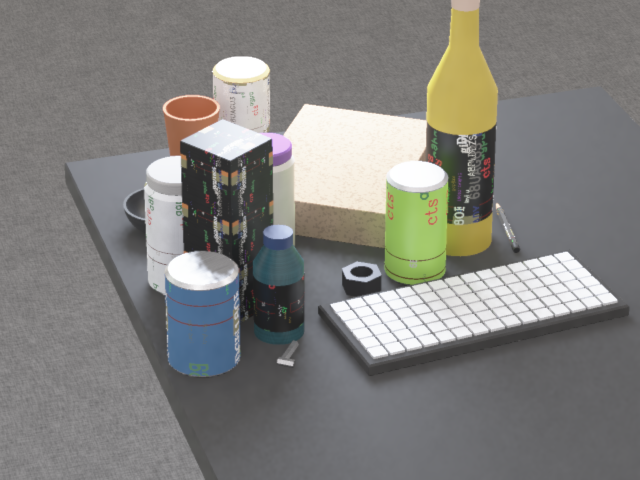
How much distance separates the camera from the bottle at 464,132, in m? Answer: Close to 2.5 m.
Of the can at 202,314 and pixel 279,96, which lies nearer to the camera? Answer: It's the can at 202,314.
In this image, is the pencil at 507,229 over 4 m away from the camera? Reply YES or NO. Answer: NO.
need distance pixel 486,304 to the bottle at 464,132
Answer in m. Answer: Somewhere around 0.2 m.
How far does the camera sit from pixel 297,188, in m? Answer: It's 2.6 m away.
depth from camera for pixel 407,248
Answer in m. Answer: That's 2.5 m.
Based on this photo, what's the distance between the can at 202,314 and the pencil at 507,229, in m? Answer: Somewhere around 0.4 m.
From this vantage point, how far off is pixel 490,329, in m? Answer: I'd estimate 2.4 m.
